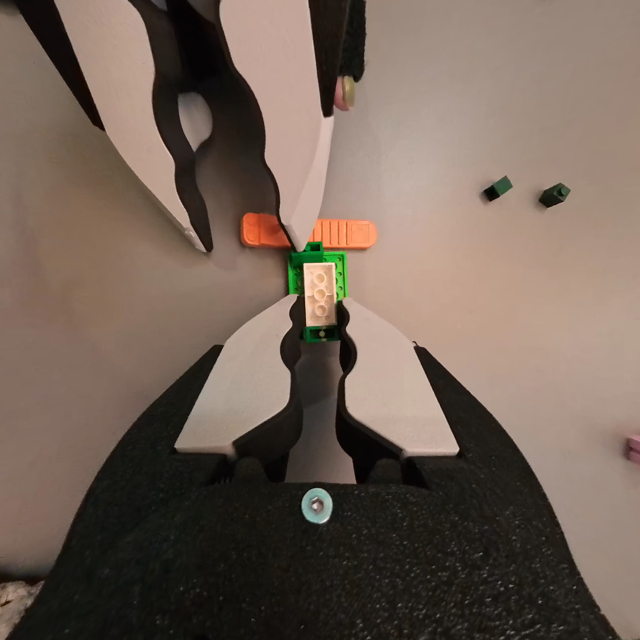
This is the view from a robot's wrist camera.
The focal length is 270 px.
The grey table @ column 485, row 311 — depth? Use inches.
Roughly 6.4 in.
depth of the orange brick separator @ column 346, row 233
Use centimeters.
14.7 cm from the camera.
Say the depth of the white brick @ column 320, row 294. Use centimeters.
Depth: 13.8 cm.
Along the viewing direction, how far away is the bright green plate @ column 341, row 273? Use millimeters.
Estimated at 147 mm.
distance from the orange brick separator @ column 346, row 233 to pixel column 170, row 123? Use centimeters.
The distance is about 8.9 cm.
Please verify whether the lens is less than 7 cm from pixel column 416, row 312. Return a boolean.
false
